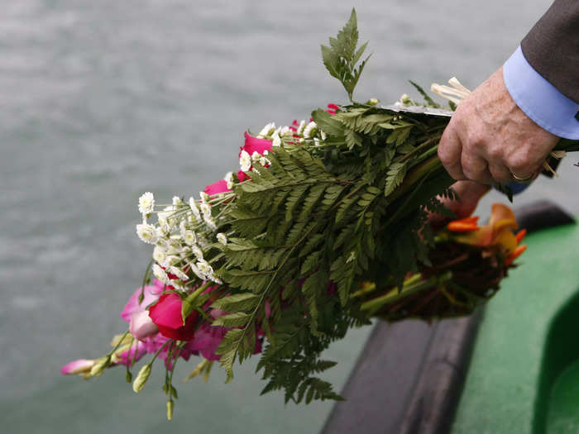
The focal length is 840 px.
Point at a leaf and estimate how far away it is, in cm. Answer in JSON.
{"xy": [345, 55], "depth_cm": 74.8}
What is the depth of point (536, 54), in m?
0.654
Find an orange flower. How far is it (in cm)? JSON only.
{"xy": [491, 232], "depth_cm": 101.8}
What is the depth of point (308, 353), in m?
0.820
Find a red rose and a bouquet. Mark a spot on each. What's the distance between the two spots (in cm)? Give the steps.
Red rose: at (173, 317), depth ≈ 73.2 cm
Bouquet: at (310, 246), depth ≈ 74.4 cm
Difference in the image plane ≈ 13.5 cm
Depth difference = 74.4 - 73.2 = 1.2 cm
Distance = √(difference in the image plane² + depth difference²) = √(13.5² + 1.2²) = 13.6 cm
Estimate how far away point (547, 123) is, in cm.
65.4
